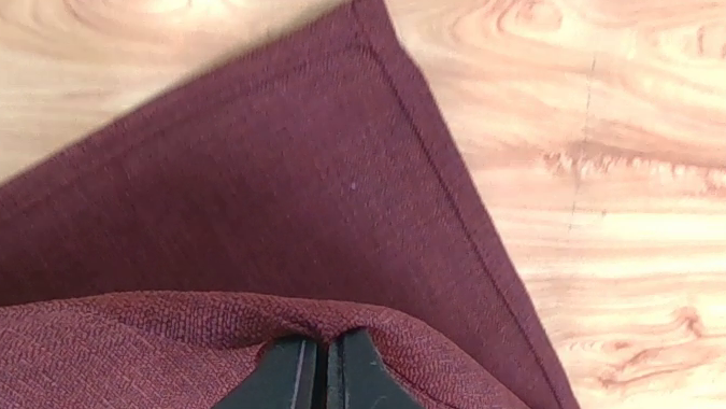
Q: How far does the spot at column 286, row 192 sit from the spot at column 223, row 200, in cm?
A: 1.9 centimetres.
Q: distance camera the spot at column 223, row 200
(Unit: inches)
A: 7.7 inches.
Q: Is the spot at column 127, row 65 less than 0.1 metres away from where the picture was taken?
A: No.
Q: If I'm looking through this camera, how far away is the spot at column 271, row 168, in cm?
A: 19.9 centimetres.
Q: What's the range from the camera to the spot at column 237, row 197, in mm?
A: 197 millimetres.
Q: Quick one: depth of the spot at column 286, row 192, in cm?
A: 20.3 centimetres.
